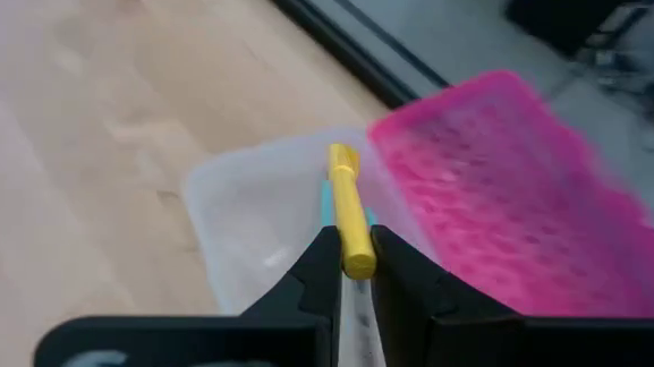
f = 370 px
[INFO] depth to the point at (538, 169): 27.7 centimetres
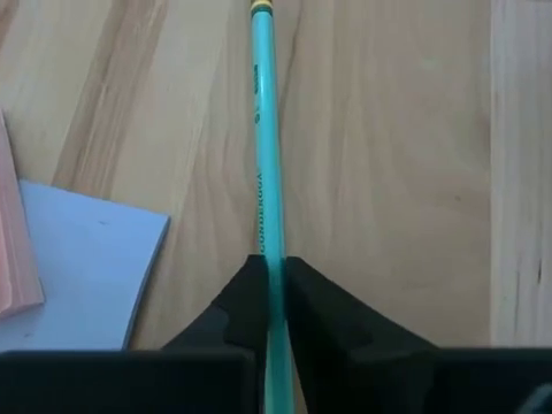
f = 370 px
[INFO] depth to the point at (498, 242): 10.9 centimetres
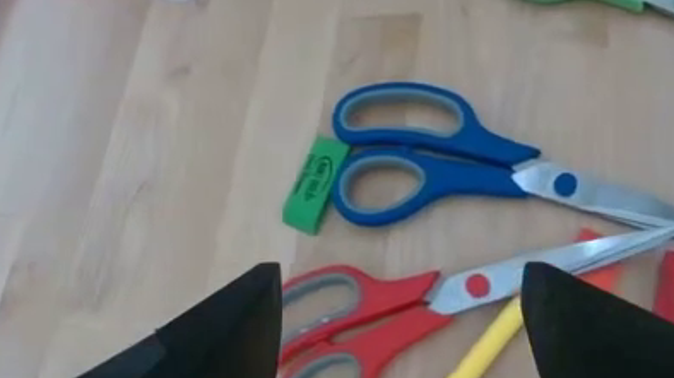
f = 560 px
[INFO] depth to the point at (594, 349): 7.9 centimetres
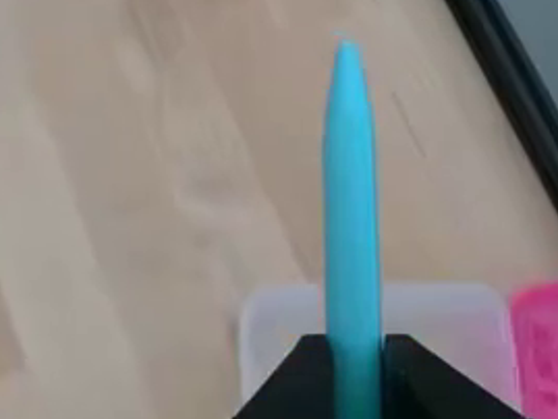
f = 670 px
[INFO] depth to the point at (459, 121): 39.8 centimetres
